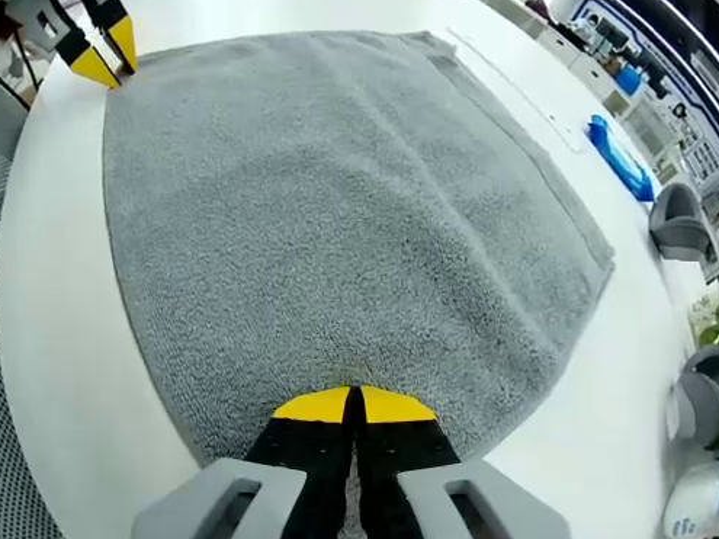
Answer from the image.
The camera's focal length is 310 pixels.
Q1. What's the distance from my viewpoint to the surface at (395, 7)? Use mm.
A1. 360 mm.

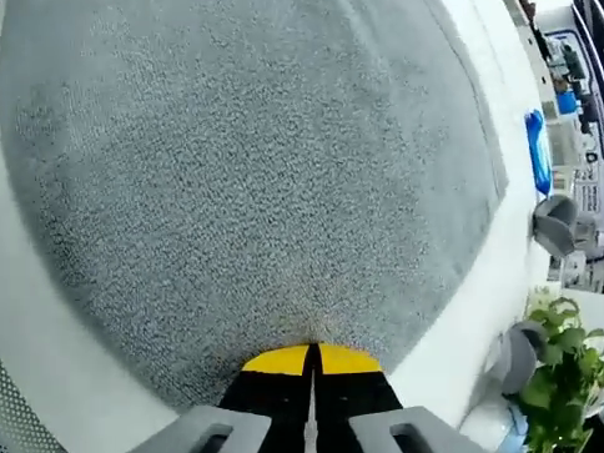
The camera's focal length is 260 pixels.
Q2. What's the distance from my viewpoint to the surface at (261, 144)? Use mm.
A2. 100 mm.

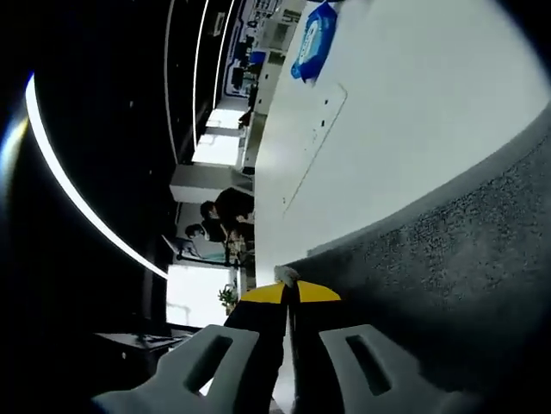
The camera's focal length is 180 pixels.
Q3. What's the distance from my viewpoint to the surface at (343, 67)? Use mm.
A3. 185 mm.

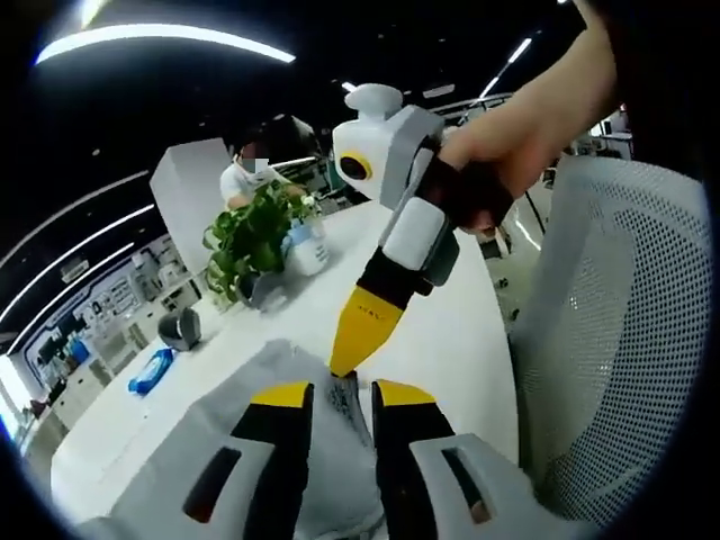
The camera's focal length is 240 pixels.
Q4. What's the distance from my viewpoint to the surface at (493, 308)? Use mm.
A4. 267 mm.

